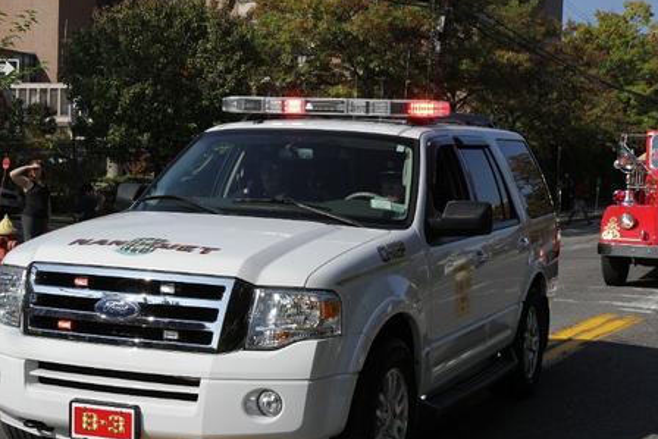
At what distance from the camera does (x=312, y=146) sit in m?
5.91

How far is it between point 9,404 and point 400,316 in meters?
1.88

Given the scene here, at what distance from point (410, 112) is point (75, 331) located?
2671mm

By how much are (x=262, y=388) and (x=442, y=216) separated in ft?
5.52

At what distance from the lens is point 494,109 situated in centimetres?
3350

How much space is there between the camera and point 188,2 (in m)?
34.5

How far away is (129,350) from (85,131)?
31158mm

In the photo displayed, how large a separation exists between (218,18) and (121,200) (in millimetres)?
28017

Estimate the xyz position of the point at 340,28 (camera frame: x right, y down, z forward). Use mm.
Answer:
(289, -5001, 26778)

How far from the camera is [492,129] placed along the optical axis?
7.48 meters

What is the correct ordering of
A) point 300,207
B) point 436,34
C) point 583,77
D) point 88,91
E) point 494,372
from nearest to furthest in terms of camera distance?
point 300,207 < point 494,372 < point 436,34 < point 88,91 < point 583,77

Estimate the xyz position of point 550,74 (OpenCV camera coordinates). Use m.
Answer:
(7.92, -5.21, 36.62)

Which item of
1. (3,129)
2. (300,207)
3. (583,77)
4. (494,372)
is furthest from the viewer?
(583,77)

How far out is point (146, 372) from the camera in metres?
4.33

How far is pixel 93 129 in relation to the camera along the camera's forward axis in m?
34.1

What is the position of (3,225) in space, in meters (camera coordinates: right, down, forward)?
(-4.43, 0.08, 13.93)

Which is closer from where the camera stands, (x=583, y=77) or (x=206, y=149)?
(x=206, y=149)

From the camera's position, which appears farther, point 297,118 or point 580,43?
point 580,43

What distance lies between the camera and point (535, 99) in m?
35.2

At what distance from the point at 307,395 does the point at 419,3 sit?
77.7ft

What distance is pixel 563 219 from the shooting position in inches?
1587

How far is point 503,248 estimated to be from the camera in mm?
6742
